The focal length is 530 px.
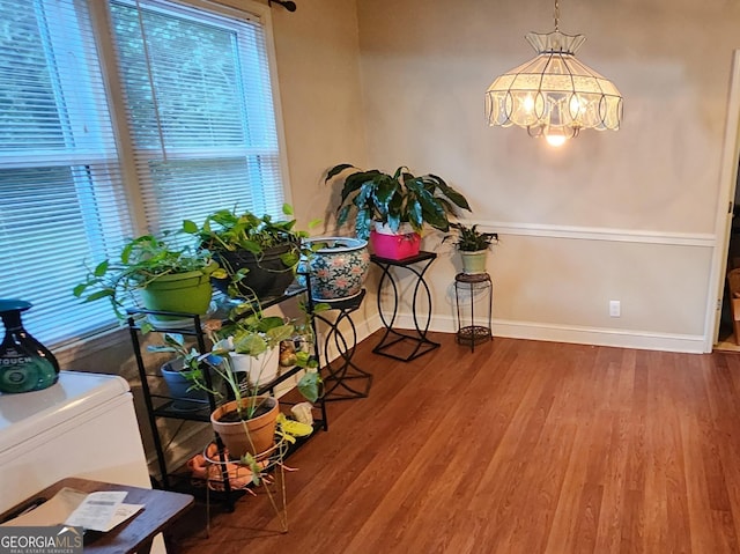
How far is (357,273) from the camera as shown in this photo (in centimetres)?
280

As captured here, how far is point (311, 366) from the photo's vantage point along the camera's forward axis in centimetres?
237

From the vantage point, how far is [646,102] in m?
3.12

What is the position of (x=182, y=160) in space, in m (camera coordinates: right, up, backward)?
(-0.85, 0.53, -2.42)

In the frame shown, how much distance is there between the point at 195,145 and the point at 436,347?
81.9 inches

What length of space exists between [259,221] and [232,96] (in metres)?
0.84

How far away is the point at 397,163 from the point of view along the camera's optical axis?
383 cm

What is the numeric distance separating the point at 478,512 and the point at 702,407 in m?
1.47

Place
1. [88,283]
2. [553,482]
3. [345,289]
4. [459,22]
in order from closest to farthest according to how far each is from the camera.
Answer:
[88,283], [553,482], [345,289], [459,22]

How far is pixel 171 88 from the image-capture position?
236 cm

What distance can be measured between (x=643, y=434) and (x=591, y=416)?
251 millimetres

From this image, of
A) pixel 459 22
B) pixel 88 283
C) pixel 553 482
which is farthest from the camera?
pixel 459 22

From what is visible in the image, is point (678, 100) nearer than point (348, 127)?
Yes

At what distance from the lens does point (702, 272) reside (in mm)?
3260

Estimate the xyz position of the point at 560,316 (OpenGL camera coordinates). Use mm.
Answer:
(1308, -270, -3662)

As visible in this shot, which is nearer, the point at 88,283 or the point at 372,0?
the point at 88,283

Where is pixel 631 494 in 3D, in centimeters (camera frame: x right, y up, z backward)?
(104, -86, -211)

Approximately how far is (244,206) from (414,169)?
4.68ft

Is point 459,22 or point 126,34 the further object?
point 459,22

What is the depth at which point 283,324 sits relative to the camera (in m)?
2.18

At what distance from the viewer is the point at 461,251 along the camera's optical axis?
360 centimetres

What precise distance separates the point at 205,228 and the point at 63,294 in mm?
569

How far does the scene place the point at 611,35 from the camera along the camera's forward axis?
3.11 metres
